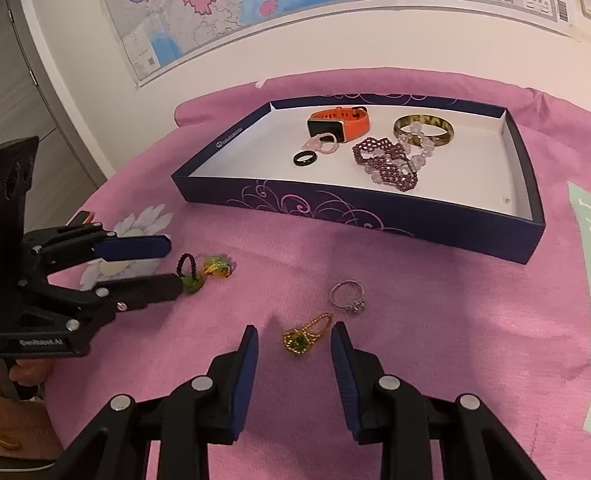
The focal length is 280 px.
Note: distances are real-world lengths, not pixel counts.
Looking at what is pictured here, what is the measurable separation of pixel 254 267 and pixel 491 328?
142 millimetres

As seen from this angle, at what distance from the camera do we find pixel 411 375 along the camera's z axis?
0.100 meters

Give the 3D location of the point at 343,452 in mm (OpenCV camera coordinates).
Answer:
(20, 85, 84)

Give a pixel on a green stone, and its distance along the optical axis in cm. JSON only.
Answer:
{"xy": [304, 338], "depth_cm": 12.6}

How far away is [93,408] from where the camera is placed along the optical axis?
0.120 meters

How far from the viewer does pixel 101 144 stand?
1.069 m

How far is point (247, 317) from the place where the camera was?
0.147m

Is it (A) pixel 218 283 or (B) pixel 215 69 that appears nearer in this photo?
(A) pixel 218 283

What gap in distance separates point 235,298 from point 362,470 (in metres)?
0.117

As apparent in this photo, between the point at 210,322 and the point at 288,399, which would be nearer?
the point at 288,399

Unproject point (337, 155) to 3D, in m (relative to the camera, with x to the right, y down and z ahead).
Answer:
(0.039, -0.079, 0.244)

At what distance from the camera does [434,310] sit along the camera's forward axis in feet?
0.391

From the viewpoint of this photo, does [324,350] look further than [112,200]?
No

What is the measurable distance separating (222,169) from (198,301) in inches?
6.55

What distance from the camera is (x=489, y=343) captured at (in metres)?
0.097

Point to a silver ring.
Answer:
(349,298)

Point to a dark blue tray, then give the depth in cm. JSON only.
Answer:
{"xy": [362, 213], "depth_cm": 16.2}

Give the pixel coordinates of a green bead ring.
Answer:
(193,276)

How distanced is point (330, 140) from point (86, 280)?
294 mm

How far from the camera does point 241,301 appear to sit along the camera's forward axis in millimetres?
156

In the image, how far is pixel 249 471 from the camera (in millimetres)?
86
